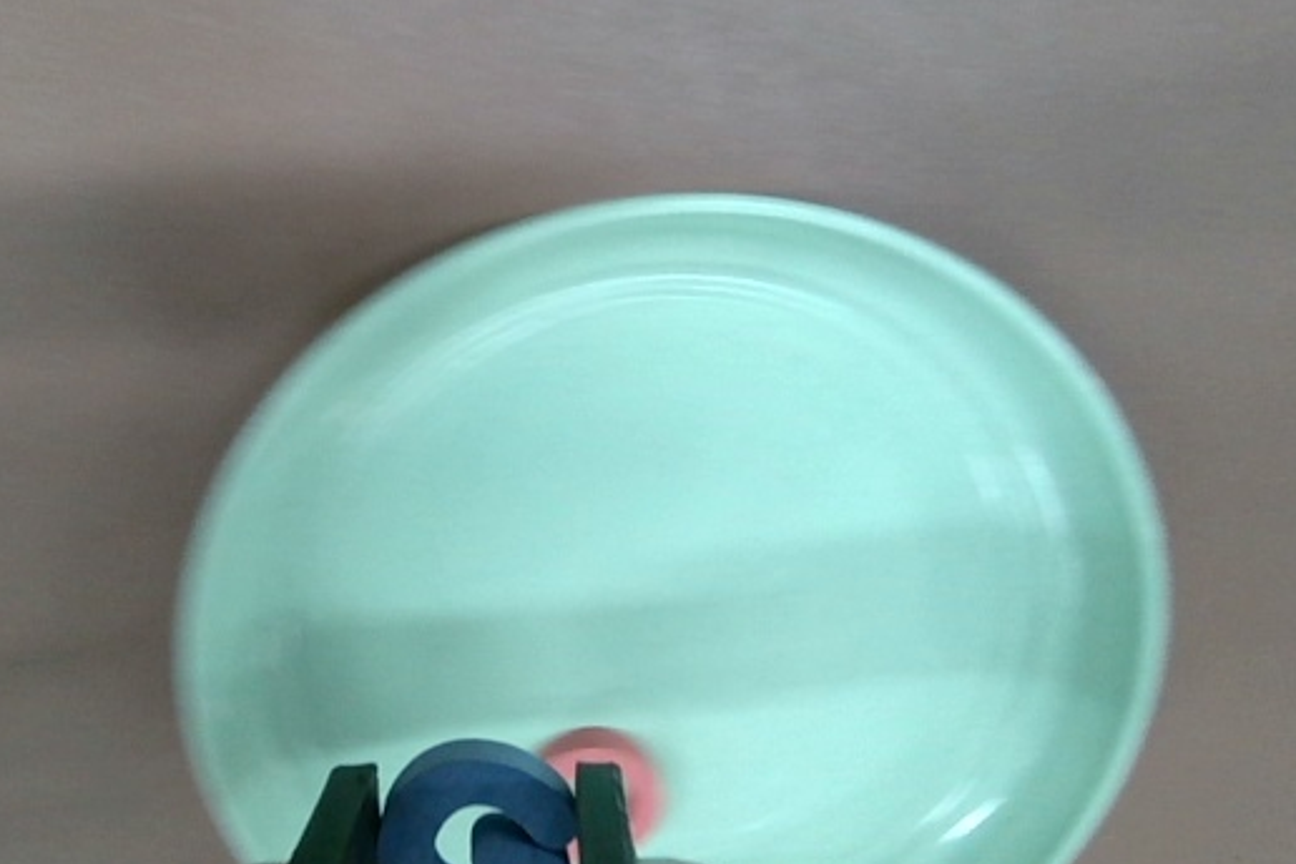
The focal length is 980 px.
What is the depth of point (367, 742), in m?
0.219
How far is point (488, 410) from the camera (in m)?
0.198
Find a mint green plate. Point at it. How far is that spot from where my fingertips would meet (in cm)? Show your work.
Where the fingertips would meet: pixel (474, 815), depth ~ 16.4 cm
Mint green plate: pixel (734, 458), depth ~ 20.3 cm
Forward = object depth - fingertip depth = 20.3 - 16.4 = 3.9 cm
Right of the fingertips ~ 5.2 cm
Down from the fingertips ~ -6.0 cm
Total distance = sqrt(forward**2 + right**2 + down**2) = sqrt(3.9**2 + 5.2**2 + (-6.0)**2) = 8.8 cm
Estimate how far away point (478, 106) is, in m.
0.184
